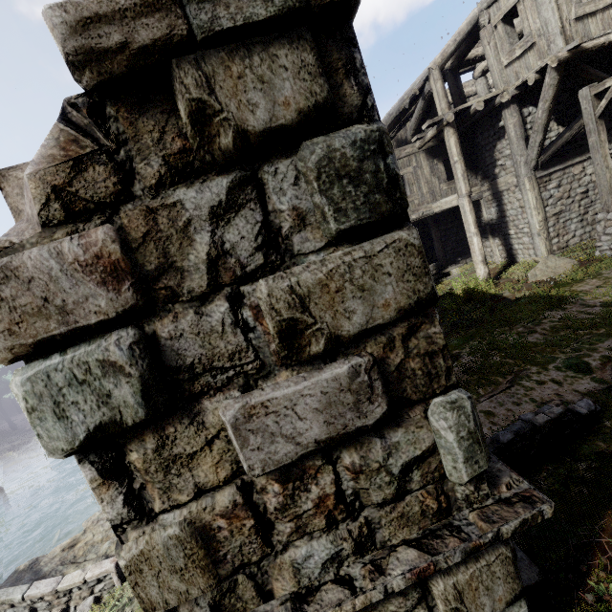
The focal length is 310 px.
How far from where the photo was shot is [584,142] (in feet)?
35.8

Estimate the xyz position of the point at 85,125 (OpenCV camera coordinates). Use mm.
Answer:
(-1212, -991, 1683)

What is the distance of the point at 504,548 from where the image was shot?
232 centimetres

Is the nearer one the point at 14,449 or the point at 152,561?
the point at 152,561

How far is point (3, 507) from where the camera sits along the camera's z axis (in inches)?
714

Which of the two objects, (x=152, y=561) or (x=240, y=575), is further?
(x=240, y=575)

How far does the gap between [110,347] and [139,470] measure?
0.82 m

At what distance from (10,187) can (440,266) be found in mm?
17002

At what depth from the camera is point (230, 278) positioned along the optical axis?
1.88 m

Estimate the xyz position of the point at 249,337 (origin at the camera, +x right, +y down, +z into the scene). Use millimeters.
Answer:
(-359, 196, 1932)

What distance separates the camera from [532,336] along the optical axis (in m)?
6.89

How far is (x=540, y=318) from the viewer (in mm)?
7359

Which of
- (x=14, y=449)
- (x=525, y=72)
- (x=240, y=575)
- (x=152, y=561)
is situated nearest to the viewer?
(x=152, y=561)

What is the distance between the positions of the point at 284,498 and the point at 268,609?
0.79 meters

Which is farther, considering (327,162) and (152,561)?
(152,561)

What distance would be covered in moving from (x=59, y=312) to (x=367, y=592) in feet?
8.46

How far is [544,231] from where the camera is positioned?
11195 mm

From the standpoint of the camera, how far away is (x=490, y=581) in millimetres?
2316

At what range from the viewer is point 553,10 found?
8438 millimetres

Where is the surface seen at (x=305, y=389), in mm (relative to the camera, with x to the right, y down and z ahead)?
(-3, 534, 1951)

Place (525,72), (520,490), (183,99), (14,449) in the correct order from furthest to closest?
(14,449), (525,72), (520,490), (183,99)

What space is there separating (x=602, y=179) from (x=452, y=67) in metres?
7.77

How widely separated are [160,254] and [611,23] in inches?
541
